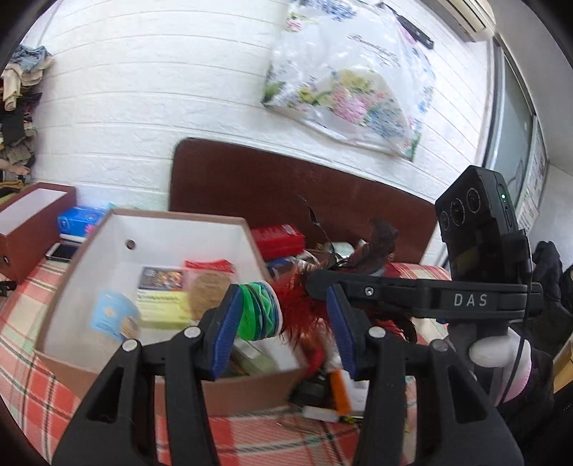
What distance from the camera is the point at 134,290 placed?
0.292m

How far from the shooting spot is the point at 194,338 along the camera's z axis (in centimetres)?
7.3

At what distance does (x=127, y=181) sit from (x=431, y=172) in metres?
0.918

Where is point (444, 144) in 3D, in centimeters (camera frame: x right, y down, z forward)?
(56.9, -32.0, 59.0)

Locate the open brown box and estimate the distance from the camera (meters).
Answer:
(150, 229), 0.346 meters

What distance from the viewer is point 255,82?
39.9 centimetres

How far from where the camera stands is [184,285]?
0.338 m

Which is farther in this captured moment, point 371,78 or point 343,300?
point 371,78

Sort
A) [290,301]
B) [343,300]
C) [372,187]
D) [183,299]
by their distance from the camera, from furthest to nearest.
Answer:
[372,187], [183,299], [290,301], [343,300]

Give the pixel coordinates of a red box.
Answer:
[277, 240]

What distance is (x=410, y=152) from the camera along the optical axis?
50.5cm

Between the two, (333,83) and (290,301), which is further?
(333,83)

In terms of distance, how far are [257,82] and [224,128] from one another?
130 millimetres

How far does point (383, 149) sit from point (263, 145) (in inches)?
12.61

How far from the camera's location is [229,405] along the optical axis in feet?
0.543

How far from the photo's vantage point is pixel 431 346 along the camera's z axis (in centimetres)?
6.2

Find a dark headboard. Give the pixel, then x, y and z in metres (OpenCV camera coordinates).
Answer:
(286,190), at (0.000, -0.100, 0.510)

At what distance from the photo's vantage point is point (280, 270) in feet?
1.340

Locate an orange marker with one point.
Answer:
(338,395)

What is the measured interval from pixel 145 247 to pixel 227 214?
207mm

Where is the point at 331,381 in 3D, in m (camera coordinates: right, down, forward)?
(0.059, 0.195, 0.238)
